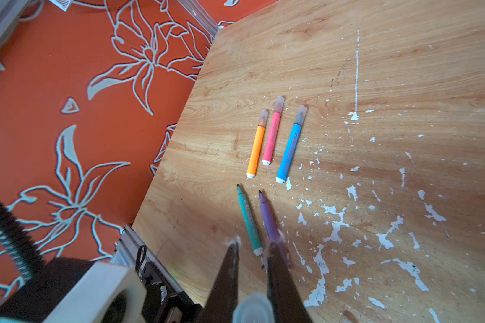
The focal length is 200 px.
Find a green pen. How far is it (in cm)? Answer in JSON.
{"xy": [247, 214], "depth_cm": 33.9}
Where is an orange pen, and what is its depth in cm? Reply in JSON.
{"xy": [255, 155], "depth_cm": 38.2}
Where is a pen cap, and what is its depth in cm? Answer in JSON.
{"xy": [302, 109], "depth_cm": 35.6}
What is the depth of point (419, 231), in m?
0.208
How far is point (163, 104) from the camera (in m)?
0.689
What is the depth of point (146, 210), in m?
0.578
